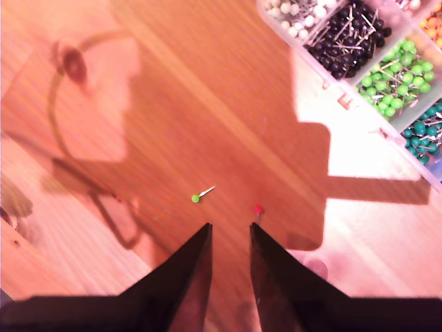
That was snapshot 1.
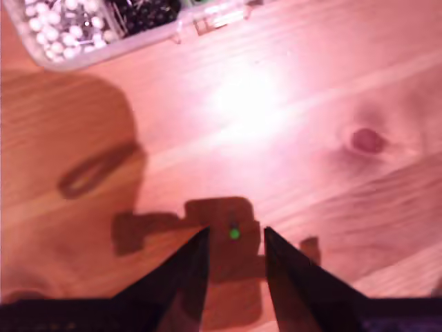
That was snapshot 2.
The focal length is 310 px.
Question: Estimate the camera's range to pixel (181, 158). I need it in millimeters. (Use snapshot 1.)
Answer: 155

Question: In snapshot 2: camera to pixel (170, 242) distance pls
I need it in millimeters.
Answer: 132

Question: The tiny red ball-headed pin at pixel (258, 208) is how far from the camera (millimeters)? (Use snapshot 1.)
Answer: 154

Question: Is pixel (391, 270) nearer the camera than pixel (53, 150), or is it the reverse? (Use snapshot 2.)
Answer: pixel (53, 150)

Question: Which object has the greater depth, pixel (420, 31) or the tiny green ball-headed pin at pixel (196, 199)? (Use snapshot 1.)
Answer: tiny green ball-headed pin at pixel (196, 199)

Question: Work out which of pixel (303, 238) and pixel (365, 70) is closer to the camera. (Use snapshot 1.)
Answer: pixel (365, 70)

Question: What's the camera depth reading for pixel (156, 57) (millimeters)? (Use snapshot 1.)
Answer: 145

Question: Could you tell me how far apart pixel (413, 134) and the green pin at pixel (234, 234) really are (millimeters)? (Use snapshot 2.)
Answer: 94

